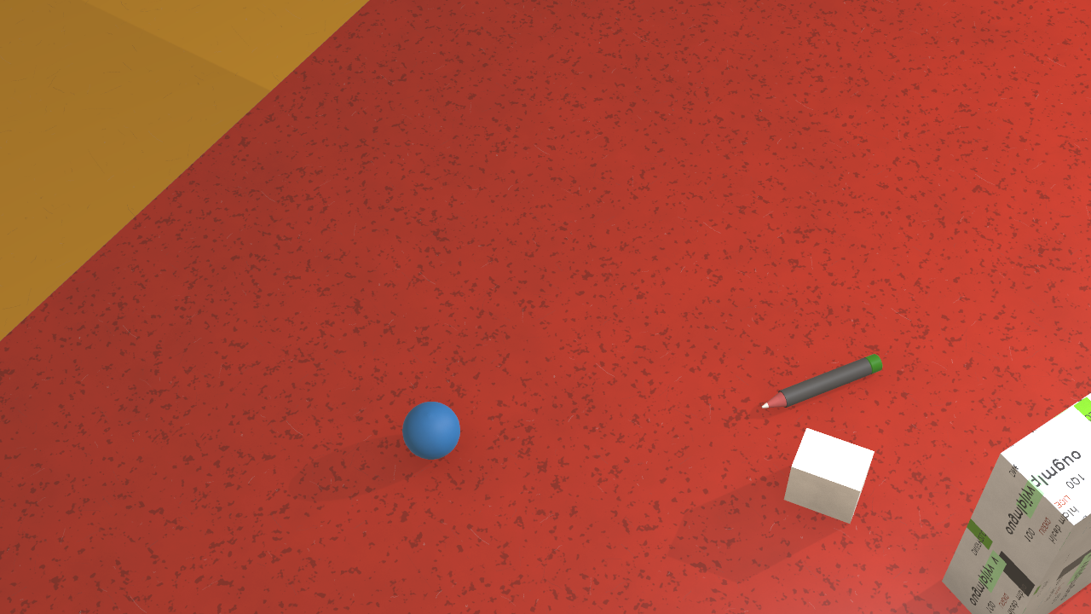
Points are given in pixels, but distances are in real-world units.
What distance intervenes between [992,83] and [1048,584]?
54.9 centimetres

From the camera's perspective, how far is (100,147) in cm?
218.6

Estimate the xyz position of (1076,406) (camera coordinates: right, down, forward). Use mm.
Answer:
(324, 61, 838)

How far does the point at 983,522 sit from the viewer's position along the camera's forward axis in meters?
0.873

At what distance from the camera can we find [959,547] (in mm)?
914

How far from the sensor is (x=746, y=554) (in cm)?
97.3

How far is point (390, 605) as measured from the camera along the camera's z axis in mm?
957

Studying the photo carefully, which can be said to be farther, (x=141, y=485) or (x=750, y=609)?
(x=141, y=485)

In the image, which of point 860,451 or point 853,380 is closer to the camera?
point 860,451

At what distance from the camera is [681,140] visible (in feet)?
4.004

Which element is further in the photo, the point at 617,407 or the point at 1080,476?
the point at 617,407

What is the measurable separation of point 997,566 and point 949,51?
57.5 centimetres

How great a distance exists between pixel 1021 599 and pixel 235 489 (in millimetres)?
554

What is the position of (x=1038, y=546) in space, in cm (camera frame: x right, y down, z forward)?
(29.9, 14.5, 83.1)

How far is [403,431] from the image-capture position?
1009 mm

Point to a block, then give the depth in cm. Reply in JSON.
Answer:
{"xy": [828, 475], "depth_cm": 95.7}

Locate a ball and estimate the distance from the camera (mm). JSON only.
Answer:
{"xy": [431, 430], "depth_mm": 996}

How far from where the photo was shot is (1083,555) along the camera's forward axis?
34.25 inches

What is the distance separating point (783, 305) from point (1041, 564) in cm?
33.1
